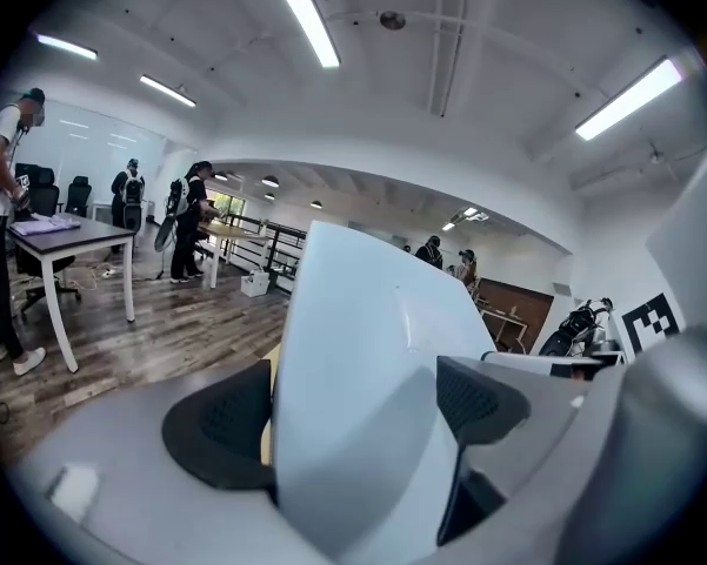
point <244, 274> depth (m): 3.064
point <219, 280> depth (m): 2.462
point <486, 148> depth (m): 1.918
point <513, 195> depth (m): 1.934
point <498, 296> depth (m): 4.251
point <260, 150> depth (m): 2.829
